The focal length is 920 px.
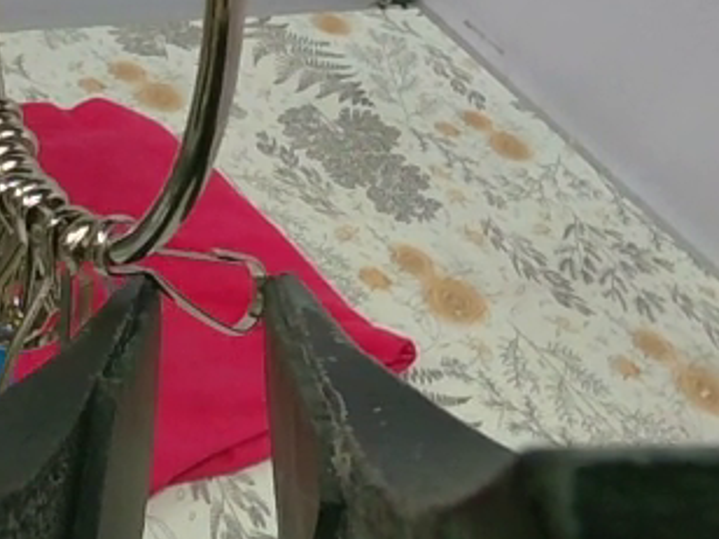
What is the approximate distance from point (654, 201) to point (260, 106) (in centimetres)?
34.2

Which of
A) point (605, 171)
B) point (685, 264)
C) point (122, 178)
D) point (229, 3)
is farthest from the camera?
point (605, 171)

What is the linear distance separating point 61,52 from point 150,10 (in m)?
0.174

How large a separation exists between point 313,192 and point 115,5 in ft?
1.059

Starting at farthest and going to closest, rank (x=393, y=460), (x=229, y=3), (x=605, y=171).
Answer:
(x=605, y=171) → (x=229, y=3) → (x=393, y=460)

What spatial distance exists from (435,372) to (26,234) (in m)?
0.450

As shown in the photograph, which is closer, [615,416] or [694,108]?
[615,416]

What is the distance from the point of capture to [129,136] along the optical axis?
614 millimetres

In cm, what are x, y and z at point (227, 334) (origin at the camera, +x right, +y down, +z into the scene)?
(-7.7, 3.7, 53.0)

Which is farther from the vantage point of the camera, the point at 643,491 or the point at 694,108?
the point at 694,108

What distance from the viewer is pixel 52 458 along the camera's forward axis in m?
0.075

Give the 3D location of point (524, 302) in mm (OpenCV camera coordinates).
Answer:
(111, 21, 659)

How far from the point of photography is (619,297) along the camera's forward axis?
0.697 meters

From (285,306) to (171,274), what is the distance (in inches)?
17.19

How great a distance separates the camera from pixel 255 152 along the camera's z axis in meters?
0.693

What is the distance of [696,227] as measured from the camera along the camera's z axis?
2.591 feet

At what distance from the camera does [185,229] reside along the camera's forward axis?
0.577 m

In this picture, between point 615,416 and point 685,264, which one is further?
point 685,264

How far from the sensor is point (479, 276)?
66.6 centimetres

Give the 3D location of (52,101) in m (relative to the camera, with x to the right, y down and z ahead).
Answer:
(-0.233, -0.127, 0.664)

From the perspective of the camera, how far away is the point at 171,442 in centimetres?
46.8

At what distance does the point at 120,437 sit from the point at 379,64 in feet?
2.602

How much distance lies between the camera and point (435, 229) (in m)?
0.690
